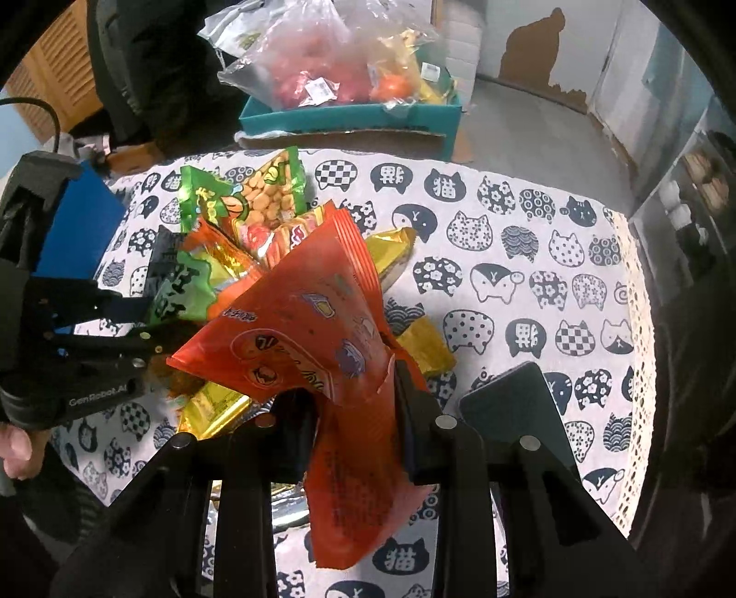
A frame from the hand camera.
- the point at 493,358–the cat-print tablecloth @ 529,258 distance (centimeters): 9.9
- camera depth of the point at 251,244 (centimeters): 19.2
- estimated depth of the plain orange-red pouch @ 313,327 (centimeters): 8.1
